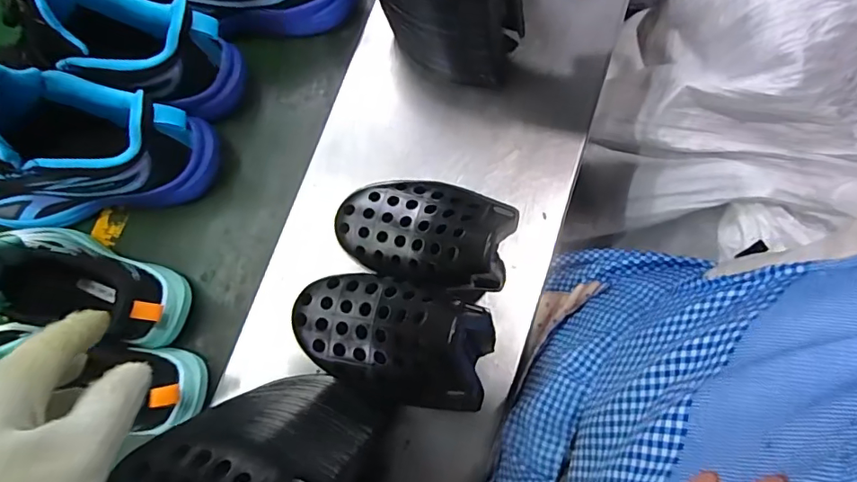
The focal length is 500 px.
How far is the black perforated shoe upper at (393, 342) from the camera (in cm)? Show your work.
Edges: (291, 324), (482, 385)
Actual size ≈ 12.3 cm
Apparent size = √((482 - 291)² + (385 - 324)²) = 201 px
Distance = focal length · actual size / apparent size = 500 · 12.3 / 201 = 30.6 cm
